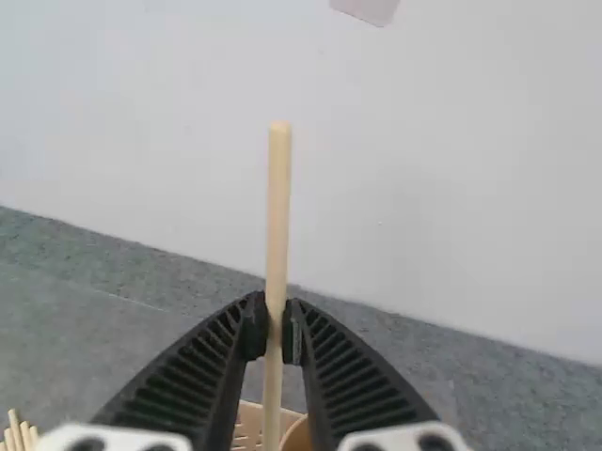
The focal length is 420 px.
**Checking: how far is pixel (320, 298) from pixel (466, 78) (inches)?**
Estimated: 12.4 in.

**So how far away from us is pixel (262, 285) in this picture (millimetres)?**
Looks like 554 mm.

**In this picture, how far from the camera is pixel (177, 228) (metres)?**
Close to 0.546 m.

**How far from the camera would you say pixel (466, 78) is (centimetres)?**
It's about 38.8 cm away.

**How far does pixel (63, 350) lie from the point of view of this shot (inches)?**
The camera is 17.1 in from pixel (63, 350).

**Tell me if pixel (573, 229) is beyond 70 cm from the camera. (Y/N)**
N

